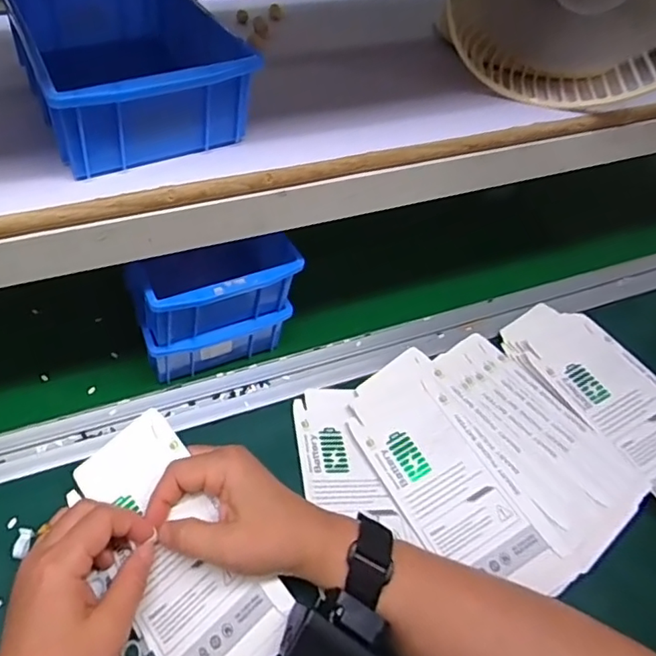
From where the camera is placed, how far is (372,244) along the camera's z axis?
1.366 metres

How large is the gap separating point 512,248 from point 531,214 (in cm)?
10.7

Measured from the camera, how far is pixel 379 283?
4.591ft

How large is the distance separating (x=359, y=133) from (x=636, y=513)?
39.2 centimetres

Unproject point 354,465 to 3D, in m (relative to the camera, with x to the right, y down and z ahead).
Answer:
(0.016, 0.106, 0.475)

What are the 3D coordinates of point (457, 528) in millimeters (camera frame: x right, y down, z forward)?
(90, 142, 459)

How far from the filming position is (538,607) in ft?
1.282

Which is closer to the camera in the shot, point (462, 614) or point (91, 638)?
point (91, 638)

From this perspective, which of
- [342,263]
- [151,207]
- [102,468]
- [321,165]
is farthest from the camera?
[342,263]

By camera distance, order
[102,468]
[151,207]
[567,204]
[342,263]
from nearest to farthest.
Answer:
[151,207], [102,468], [567,204], [342,263]

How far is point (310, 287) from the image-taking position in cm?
143.2

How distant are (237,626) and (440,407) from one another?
0.231 m

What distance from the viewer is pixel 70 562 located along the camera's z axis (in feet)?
1.049

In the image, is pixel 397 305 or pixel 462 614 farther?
pixel 397 305

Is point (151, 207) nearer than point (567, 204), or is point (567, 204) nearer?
point (151, 207)

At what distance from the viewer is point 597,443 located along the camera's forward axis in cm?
52.1

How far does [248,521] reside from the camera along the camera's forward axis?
370 mm

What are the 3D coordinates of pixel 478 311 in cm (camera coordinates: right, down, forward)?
(15.2, -2.3, 61.0)

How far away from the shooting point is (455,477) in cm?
47.4

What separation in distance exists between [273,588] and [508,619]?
14.1 cm

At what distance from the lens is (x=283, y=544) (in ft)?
1.224

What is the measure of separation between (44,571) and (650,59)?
0.551 metres

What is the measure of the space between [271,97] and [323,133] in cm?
6.8
